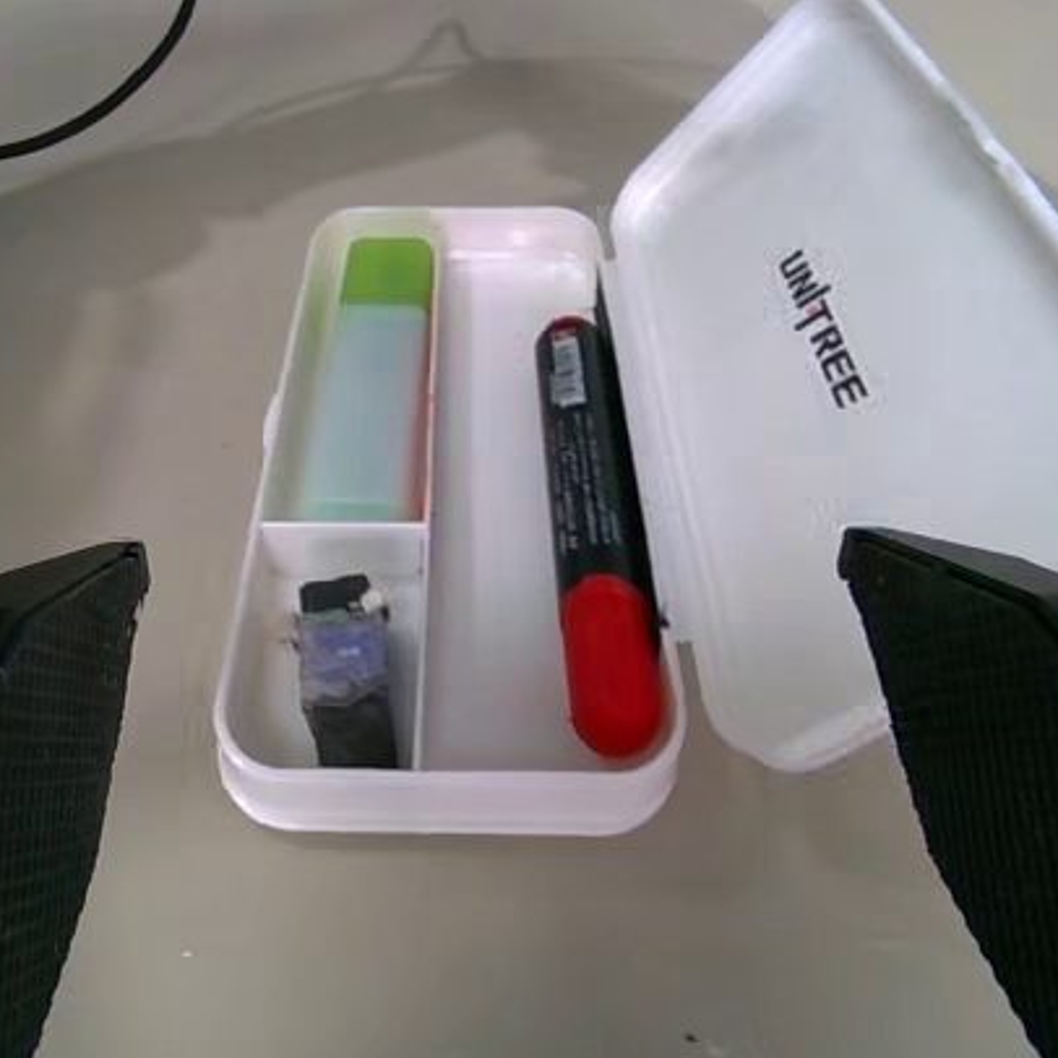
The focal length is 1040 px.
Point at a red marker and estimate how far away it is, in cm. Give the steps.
Pixel: (605, 613)
Edge pixels: (557, 542), (642, 532)
Size in pixels = √((642 − 557)² + (542 − 532)²) = 86 px
Actual size ≈ 2.0 cm
Distance from the camera = focal length × actual size / size in pixels = 1040 × 2.0 / 86 = 24.2 cm
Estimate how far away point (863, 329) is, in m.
0.216
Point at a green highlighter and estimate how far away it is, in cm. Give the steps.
Pixel: (363, 457)
Edge pixels: (320, 376), (427, 383)
Size in pixels = √((427 − 320)² + (383 − 376)²) = 107 px
Actual size ≈ 2.9 cm
Distance from the camera = focal length × actual size / size in pixels = 1040 × 2.9 / 107 = 28.2 cm
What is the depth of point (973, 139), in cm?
20.5
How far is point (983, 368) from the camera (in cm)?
18.5
